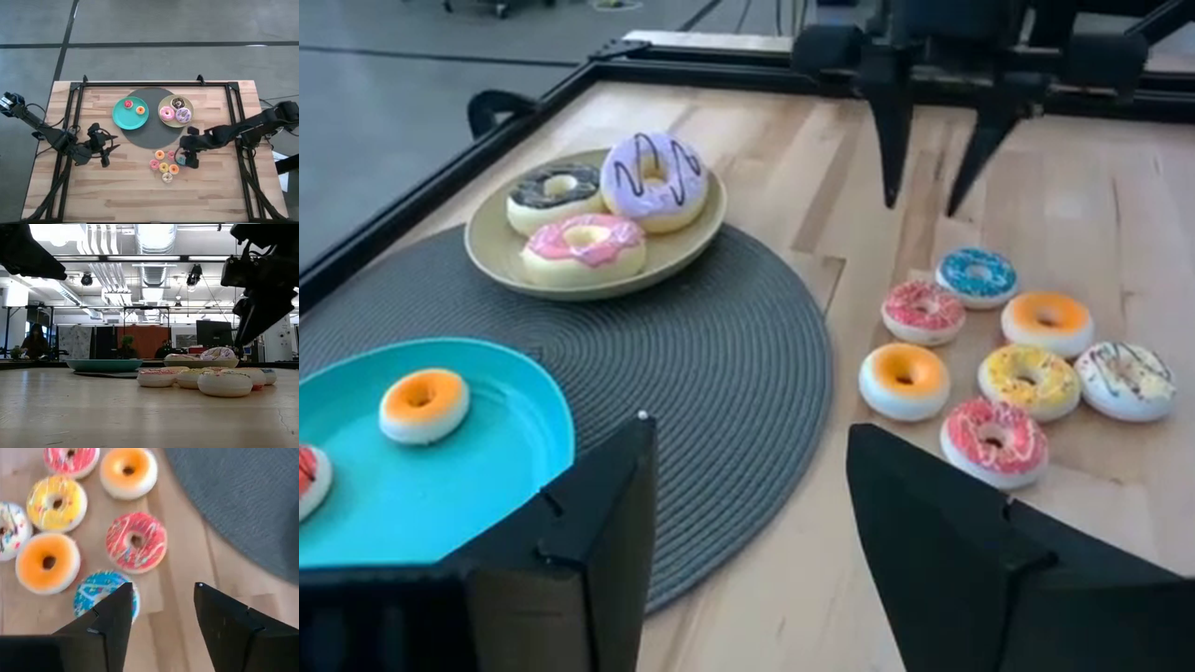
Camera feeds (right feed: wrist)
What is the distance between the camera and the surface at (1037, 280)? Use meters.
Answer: The camera is 0.417 m from the surface at (1037, 280).
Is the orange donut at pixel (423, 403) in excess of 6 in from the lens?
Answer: yes
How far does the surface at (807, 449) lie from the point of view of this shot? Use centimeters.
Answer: Estimated at 31.9 cm.
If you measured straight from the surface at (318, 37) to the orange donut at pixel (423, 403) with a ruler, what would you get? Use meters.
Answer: Roughly 4.963 m in a straight line.
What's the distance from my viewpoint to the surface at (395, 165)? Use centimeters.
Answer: The surface at (395, 165) sits about 259.7 cm away.
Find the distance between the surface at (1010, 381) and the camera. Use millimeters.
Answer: 328 mm or so.
